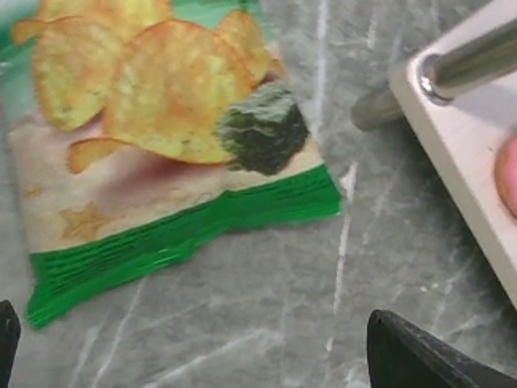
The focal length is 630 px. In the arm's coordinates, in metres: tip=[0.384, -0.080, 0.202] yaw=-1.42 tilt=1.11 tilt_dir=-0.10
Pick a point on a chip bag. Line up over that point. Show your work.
Chip bag: pixel (160, 138)
Where the gripper would land: (41, 335)
Offset right in the picture ≈ 0.033 m
Offset up in the picture ≈ 0.085 m
Picture right, in the arm's axes = (cos(yaw), sin(yaw)) = (cos(-1.42), sin(-1.42)) = (0.150, -0.989)
Picture up, in the arm's axes = (-sin(yaw), cos(yaw)) = (0.989, 0.150)
Move = offset right * picture right + offset up * picture up = 0.033 * (0.150, -0.989) + 0.085 * (0.989, 0.150) = (0.089, -0.020) m
Goal = tip + move = (0.384, -0.080) + (0.089, -0.020) = (0.473, -0.100) m
Distance to move = sqrt(0.089^2 + (-0.020)^2) = 0.091 m
Already lined up (within 0.02 m)? 0.091 >= 0.02, so no
